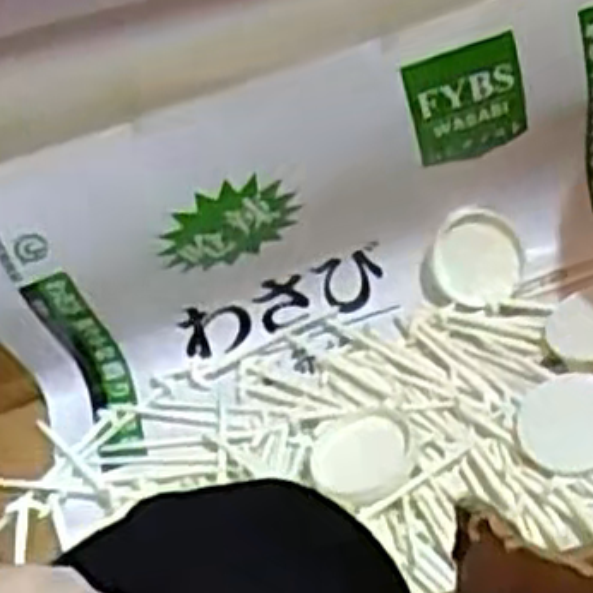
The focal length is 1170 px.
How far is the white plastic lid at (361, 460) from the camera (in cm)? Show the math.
Endpoints: (308, 460), (413, 460)
Real size ≈ 7.8 cm
Size in pixels = 413 - 308 = 105 px
Depth = focal length · real size / size in pixels = 1170 · 7.8 / 105 = 86.9 cm
